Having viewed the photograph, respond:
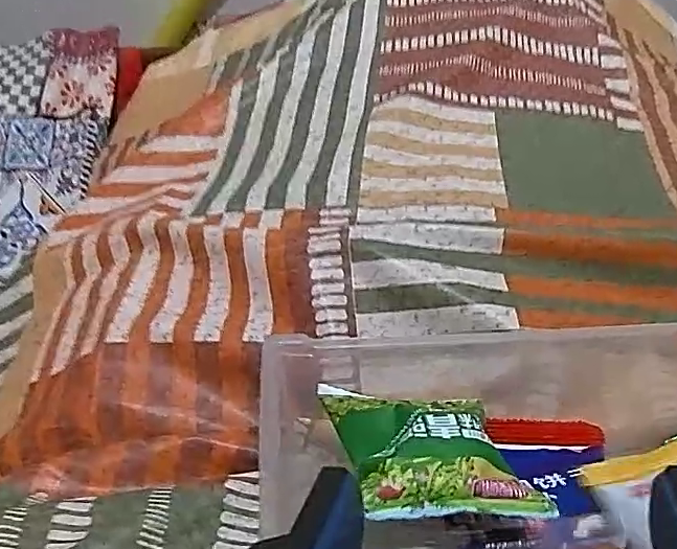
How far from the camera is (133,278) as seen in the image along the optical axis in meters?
0.34

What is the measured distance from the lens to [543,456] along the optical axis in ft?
0.71

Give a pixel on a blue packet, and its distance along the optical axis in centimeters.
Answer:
(551, 471), 21.0 centimeters

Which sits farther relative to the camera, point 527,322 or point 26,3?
point 26,3

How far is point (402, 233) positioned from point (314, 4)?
41.3cm

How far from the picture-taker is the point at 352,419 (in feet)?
0.64

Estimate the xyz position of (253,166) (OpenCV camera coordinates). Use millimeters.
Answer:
(-56, -68, 406)

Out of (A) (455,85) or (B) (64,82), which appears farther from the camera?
(B) (64,82)

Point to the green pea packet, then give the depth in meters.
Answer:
[436, 460], 0.164 meters

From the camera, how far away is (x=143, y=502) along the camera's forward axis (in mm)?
231

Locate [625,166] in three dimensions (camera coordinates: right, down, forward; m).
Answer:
(0.182, -0.073, 0.382)

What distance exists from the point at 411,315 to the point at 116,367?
14.2cm

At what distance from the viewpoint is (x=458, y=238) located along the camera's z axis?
0.31 meters

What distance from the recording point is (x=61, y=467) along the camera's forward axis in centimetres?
25.3

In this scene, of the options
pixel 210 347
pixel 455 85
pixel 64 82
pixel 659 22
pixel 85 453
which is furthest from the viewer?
pixel 64 82

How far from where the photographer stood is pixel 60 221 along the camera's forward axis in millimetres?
421

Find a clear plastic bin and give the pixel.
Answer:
(572, 356)

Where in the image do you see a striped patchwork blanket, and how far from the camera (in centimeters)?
(510, 167), 37.6 centimeters

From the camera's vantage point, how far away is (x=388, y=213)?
1.129 feet

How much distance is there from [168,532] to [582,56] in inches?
17.05

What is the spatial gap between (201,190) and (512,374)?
0.23 meters
